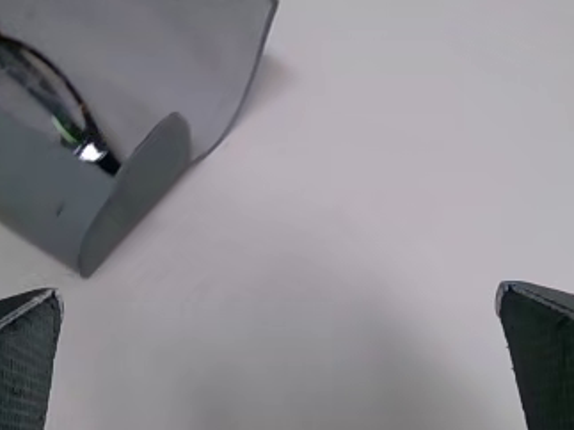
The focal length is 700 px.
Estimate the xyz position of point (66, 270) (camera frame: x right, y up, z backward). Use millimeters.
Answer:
(-67, -17, -205)

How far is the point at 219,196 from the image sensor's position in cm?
23.8

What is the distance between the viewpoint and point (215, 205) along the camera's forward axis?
0.773 feet

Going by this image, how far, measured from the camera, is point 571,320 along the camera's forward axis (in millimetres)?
84

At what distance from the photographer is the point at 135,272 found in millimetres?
211

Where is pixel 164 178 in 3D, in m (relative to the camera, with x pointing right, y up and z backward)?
(-0.040, 0.012, -0.227)

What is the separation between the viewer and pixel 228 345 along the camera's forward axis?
199 mm

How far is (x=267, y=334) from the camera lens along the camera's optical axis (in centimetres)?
20.3

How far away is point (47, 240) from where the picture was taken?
19.5cm

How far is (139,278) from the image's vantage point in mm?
209

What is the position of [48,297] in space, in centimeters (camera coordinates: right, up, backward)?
(-3.4, -1.2, -9.5)

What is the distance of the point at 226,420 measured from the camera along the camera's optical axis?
0.18 metres
